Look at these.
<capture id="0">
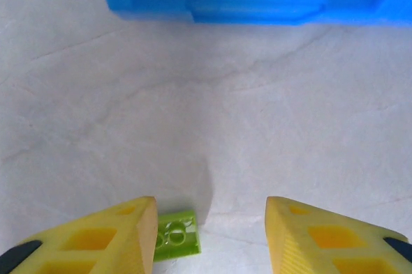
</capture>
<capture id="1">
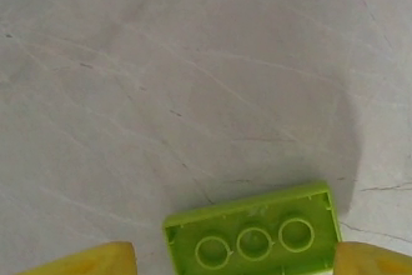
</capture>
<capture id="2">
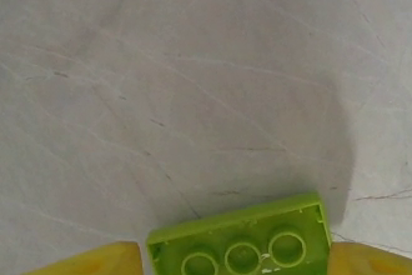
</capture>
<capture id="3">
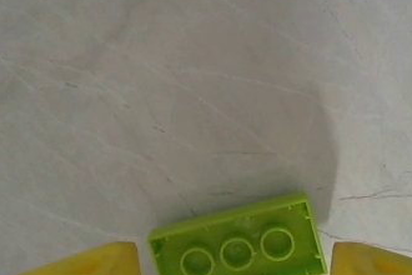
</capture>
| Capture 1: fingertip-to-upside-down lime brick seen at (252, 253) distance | 0.095 meters |
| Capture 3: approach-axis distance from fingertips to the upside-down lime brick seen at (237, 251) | 0.075 meters |
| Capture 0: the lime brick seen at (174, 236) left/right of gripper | Left |
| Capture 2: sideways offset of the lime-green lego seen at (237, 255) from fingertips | Right 0.002 meters |
